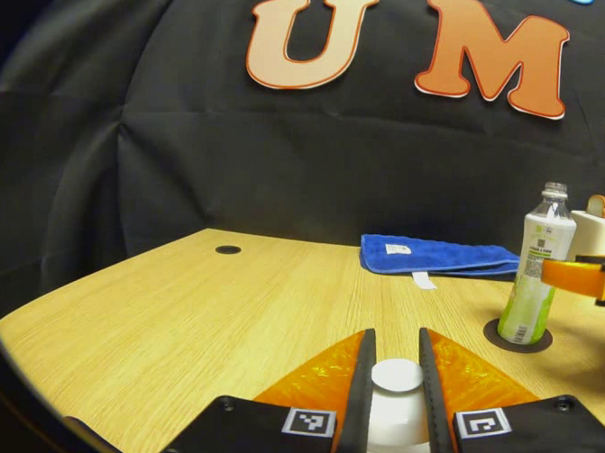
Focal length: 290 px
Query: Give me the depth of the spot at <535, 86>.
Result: 39.9 cm
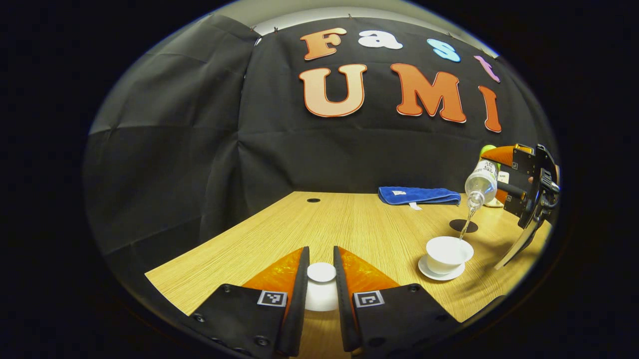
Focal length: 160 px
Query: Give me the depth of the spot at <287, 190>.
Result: 77.7 cm
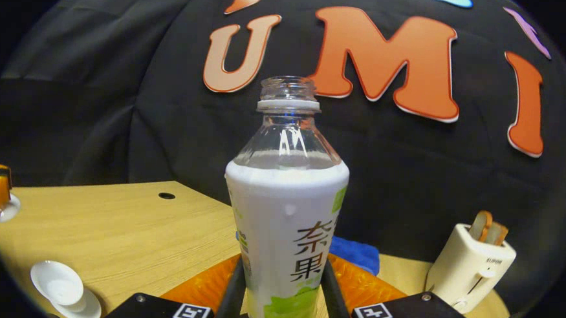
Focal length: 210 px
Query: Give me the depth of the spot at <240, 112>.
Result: 52.8 cm
